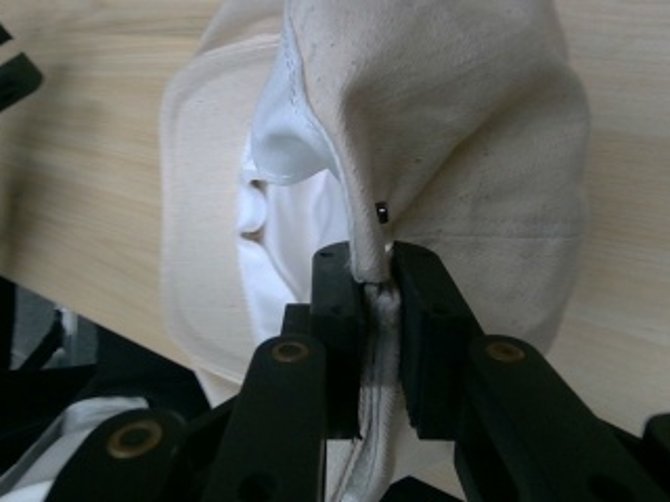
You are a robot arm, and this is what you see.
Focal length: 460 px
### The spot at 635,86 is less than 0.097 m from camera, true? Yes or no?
No.

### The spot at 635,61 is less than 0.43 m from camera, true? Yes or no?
Yes.

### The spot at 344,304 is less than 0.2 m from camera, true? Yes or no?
Yes.

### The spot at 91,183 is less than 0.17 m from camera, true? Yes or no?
No.

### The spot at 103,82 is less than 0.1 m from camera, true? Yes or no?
No.

